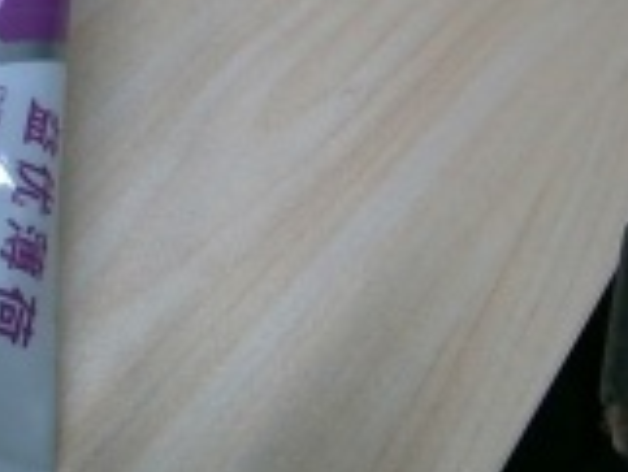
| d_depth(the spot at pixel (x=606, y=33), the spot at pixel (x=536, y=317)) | 3.7 cm |
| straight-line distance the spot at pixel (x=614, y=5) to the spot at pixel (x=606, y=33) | 0.9 cm |
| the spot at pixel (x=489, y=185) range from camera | 16.1 cm |
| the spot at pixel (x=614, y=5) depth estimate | 19.1 cm |
